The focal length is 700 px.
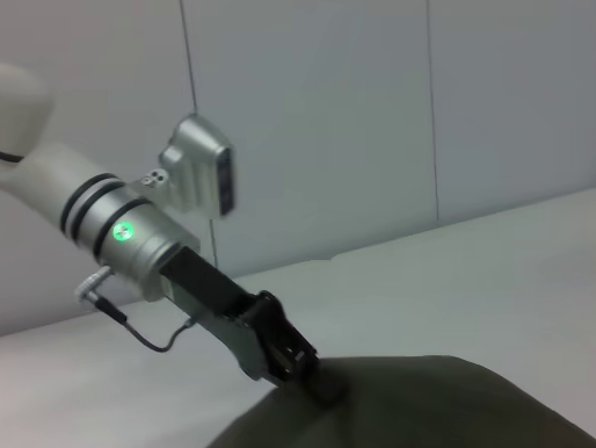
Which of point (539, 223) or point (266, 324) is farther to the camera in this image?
point (539, 223)

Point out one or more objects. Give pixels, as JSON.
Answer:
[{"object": "cloth", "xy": [431, 430]}]

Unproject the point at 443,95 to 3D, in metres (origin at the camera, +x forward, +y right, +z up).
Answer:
(1.079, 0.223, 0.197)

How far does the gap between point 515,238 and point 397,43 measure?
33.0cm

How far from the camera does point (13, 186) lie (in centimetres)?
52.0

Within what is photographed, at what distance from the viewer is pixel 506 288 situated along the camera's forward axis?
81.3 centimetres

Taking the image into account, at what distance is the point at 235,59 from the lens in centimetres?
92.4

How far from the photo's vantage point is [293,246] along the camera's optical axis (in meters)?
1.018

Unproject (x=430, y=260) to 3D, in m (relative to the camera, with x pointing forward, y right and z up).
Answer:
(0.956, 0.181, -0.050)

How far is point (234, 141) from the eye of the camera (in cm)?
94.7

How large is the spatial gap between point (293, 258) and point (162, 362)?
34.3cm

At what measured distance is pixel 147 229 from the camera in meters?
0.501

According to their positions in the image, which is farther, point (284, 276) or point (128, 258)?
point (284, 276)

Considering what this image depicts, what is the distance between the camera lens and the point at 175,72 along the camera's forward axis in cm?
89.2

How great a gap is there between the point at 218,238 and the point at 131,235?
0.466 m

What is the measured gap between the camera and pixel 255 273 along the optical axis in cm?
99.1

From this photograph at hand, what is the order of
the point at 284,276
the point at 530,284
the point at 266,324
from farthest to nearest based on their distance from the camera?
the point at 284,276
the point at 530,284
the point at 266,324

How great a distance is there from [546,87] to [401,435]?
0.848 m
